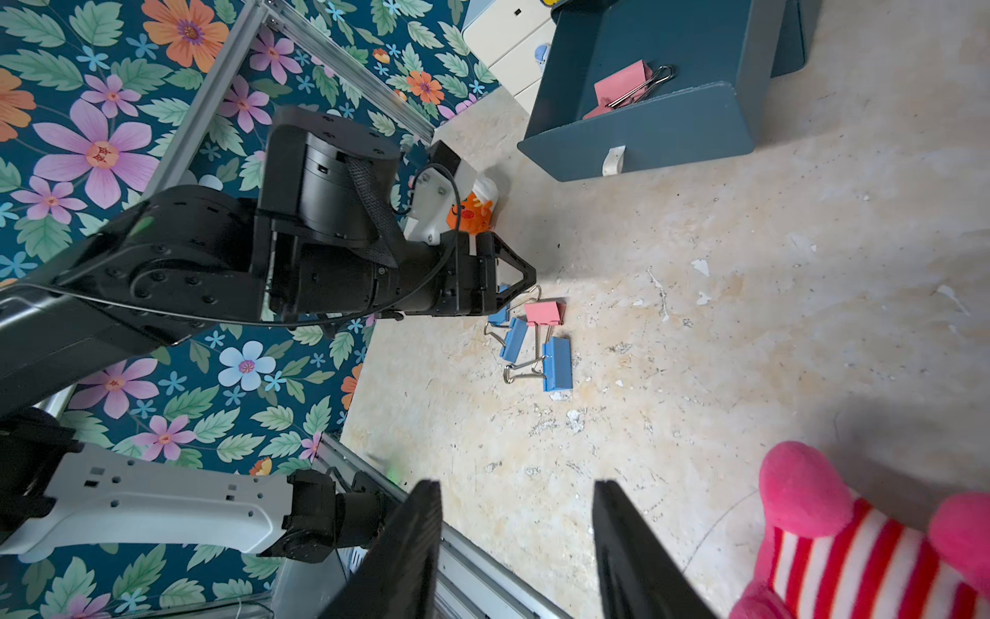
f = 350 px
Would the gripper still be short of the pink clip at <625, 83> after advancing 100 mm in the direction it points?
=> yep
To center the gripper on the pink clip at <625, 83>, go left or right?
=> right
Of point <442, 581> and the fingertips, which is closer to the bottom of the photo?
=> point <442, 581>
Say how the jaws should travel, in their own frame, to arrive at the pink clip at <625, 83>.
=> 102 mm to the right / 114 mm up / 307 mm forward
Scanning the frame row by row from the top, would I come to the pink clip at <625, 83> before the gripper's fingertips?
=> yep
